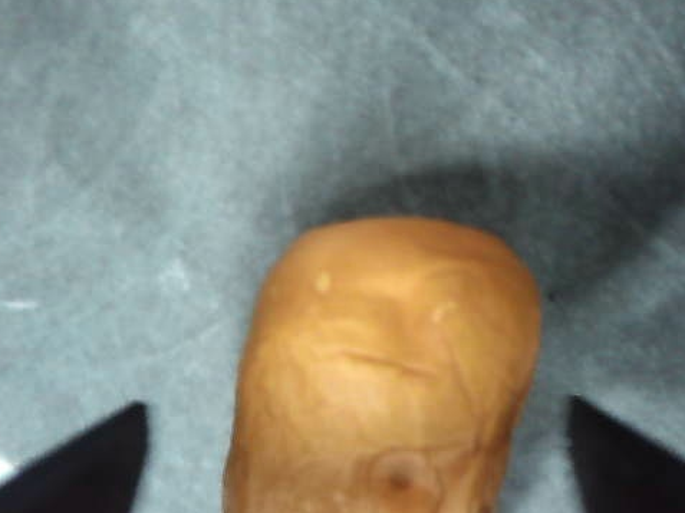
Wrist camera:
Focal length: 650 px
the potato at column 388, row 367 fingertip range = 3.6 cm
